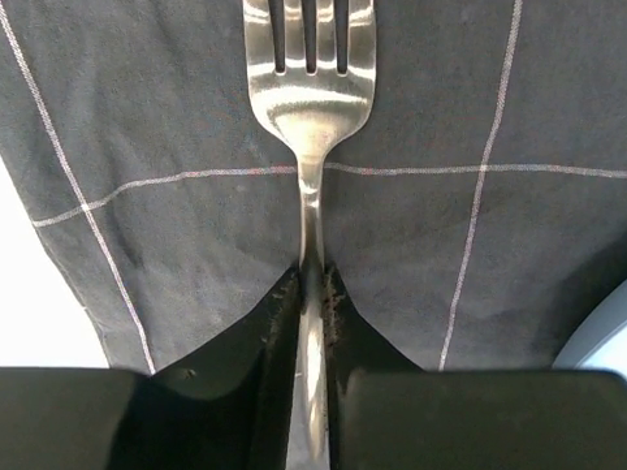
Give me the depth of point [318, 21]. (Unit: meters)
0.096 m
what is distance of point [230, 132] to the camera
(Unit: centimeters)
11.4 cm
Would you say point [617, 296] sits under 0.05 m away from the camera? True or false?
False
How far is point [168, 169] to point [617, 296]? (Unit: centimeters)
11.3 cm
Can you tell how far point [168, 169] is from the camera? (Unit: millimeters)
122 mm
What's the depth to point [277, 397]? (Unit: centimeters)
8.8 cm
